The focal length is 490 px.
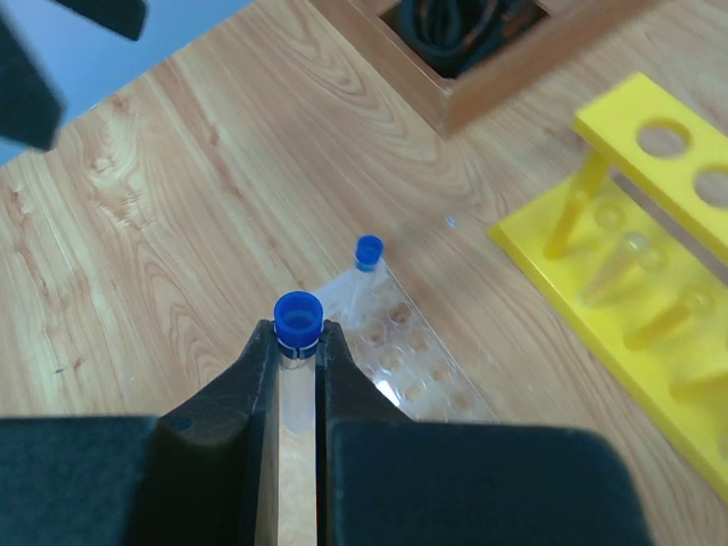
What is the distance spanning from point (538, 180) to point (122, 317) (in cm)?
30.2

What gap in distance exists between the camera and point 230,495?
0.168 ft

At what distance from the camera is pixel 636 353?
0.271m

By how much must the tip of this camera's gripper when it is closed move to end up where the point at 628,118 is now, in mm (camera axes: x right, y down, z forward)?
(141, -90, 88)

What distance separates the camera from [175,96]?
1.333 ft

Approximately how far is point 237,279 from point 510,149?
0.208 m

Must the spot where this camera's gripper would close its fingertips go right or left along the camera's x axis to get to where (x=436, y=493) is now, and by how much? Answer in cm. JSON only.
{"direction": "right", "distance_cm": 2.3}

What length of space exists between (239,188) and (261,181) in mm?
17

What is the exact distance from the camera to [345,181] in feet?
1.153

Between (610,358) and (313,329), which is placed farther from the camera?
(610,358)

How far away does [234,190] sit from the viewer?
14.27 inches

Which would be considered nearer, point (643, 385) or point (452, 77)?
point (643, 385)

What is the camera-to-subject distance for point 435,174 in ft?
1.127

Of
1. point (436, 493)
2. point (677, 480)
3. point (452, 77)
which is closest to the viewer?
point (436, 493)

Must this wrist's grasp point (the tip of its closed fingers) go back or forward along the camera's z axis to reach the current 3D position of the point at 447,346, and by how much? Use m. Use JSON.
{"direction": "forward", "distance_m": 0.151}

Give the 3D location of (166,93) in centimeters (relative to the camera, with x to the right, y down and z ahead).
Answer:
(-17.2, -15.6, 40.9)

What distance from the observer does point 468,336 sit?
0.300 meters

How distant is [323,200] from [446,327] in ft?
0.406

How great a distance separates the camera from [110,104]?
0.414m

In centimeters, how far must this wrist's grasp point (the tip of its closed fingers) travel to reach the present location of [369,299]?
16.6

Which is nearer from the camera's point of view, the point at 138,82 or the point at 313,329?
the point at 313,329

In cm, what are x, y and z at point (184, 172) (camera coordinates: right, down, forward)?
(-14.2, -8.0, 37.5)

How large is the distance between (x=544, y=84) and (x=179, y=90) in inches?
11.52

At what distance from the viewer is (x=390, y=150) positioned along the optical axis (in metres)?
0.356

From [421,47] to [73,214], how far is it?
295mm

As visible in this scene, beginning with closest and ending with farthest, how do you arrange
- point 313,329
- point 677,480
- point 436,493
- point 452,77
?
point 436,493, point 313,329, point 677,480, point 452,77

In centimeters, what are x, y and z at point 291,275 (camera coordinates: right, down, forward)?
(-5.0, 0.2, 33.0)
